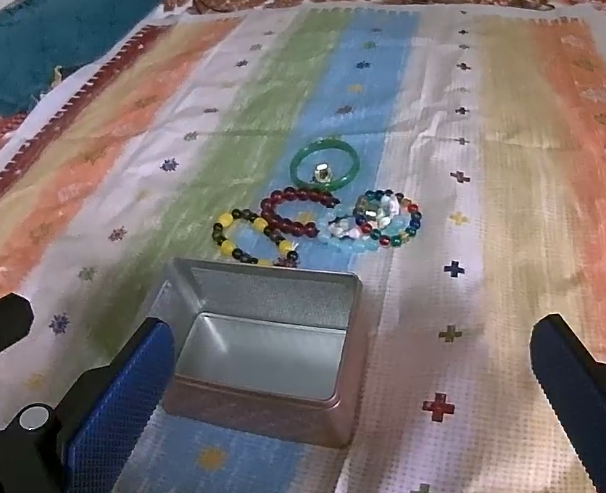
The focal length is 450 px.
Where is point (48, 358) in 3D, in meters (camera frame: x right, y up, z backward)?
(-0.228, -0.103, -0.342)

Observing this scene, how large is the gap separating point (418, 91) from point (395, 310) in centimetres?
31.4

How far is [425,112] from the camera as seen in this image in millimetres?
484

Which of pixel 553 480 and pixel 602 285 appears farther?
pixel 602 285

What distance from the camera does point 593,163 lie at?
0.381m

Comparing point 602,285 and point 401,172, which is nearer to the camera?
point 602,285

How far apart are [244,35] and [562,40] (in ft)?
1.780

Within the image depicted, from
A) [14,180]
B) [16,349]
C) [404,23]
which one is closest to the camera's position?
[16,349]

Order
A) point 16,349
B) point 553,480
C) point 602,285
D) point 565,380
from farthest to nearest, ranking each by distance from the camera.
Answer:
1. point 16,349
2. point 602,285
3. point 553,480
4. point 565,380

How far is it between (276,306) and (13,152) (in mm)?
595

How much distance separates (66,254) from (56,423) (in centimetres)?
41.3

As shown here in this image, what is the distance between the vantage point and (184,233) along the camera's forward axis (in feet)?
1.400

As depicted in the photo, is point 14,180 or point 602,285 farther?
point 14,180

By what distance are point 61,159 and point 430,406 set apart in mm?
574

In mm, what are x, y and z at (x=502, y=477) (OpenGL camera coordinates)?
(115, -145, -226)

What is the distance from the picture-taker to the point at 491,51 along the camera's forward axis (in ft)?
1.832

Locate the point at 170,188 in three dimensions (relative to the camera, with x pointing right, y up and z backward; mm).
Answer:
(-148, 61, -478)

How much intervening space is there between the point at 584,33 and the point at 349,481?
730 millimetres

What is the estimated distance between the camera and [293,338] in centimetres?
32.8

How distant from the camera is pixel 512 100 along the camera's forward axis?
473 mm

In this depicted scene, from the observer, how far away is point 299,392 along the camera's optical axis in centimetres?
29.8

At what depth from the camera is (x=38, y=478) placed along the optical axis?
5.8 centimetres

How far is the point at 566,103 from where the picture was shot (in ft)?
1.493
